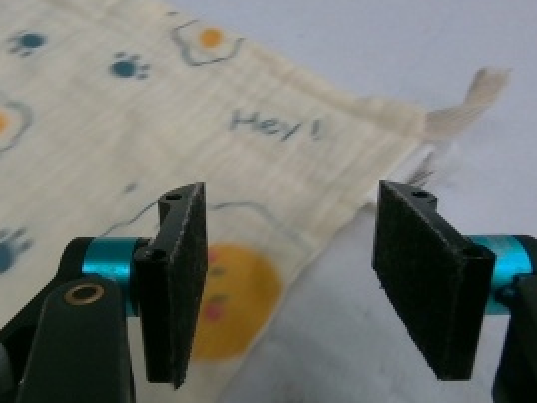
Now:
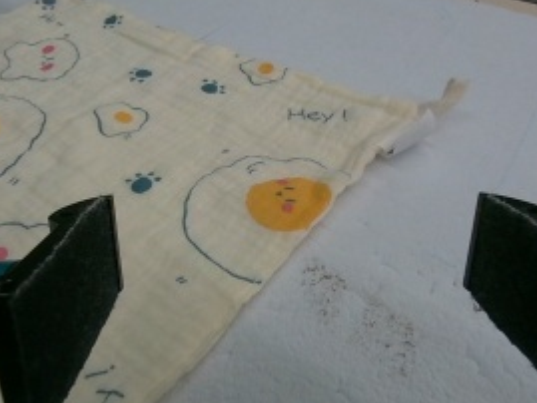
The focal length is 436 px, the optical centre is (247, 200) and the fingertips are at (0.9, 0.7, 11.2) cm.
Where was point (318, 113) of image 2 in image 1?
[277, 122]
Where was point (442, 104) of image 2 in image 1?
[464, 112]
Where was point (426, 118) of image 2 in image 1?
[438, 139]
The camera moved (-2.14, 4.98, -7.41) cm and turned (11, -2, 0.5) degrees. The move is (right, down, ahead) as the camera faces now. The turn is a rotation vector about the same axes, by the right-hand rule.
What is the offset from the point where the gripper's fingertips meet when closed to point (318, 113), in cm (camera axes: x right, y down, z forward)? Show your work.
In image 1: (277, 122)
Lens distortion: small
Corrected for the turn = (277, 122) rotated by (-11, 2, -0.5) degrees = (291, 206)
Shift in y = 206 − 113 = 93 px
Pixels from centre = 206 − 200 = 6 px
Depth = (focal length × move down − pixels from centre × move ahead) / shift = (436 × 4.98 − 6 × (-7.41)) / 93 = (2171.28 − (-44.46)) / 93 = 2215.74 / 93 = 23.8 cm
Right of the camera = (x − centre x) × depth / focal length = (318 − 247) × 23.8 / 436 = 3.9 cm
Down from the camera = (y − centre y) × depth / focal length = (113 − 200) × 23.8 / 436 = -4.7 cm
Offset = (right, down, depth) − fingertips = (3.9, -4.7, 23.8) − (0.9, 0.7, 11.2) = (3.0, -5.4, 12.6) cm
Would the fingertips close on that exact spot? no
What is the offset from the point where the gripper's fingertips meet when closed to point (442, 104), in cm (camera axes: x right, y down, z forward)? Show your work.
In image 1: (464, 112)
Lens distortion: small
Corrected for the turn = (464, 112) rotated by (-11, 2, -0.5) degrees = (478, 194)
Shift in y = 194 − 104 = 90 px
Pixels from centre = 194 − 200 = -6 px
Depth = (focal length × move down − pixels from centre × move ahead) / shift = (436 × 4.98 − (-6) × (-7.41)) / 90 = (2171.28 − 44.46) / 90 = 2126.82 / 90 = 23.6 cm
Right of the camera = (x − centre x) × depth / focal length = (442 − 247) × 23.6 / 436 = 10.6 cm
Down from the camera = (y − centre y) × depth / focal length = (104 − 200) × 23.6 / 436 = -5.2 cm
Offset = (right, down, depth) − fingertips = (10.6, -5.2, 23.6) − (0.9, 0.7, 11.2) = (9.7, -5.9, 12.4) cm
Would the fingertips close on that exact spot? no
